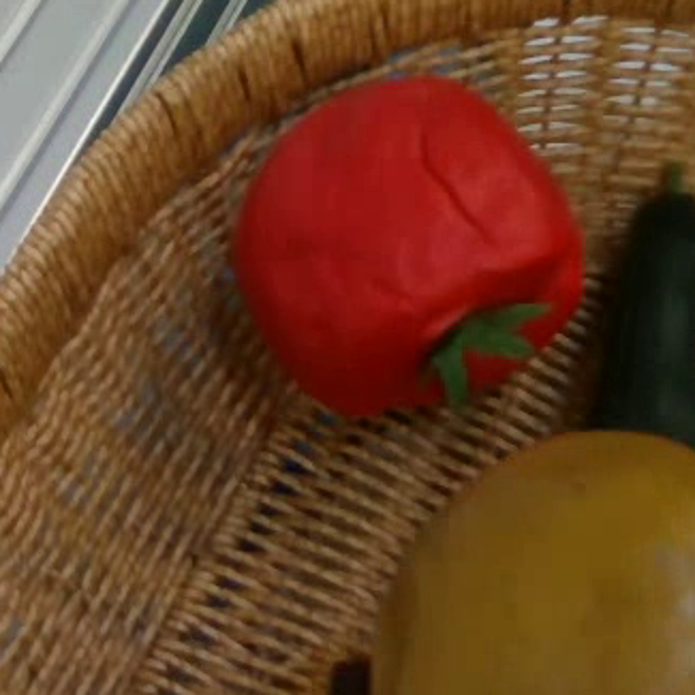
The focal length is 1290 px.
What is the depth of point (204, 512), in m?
0.313
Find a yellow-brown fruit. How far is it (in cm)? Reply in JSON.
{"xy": [604, 683], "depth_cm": 13.6}
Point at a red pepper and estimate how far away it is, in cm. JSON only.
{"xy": [407, 234], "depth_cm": 26.9}
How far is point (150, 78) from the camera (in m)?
0.426
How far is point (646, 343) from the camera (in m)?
0.301
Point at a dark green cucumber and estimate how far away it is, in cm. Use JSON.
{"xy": [661, 309], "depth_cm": 30.6}
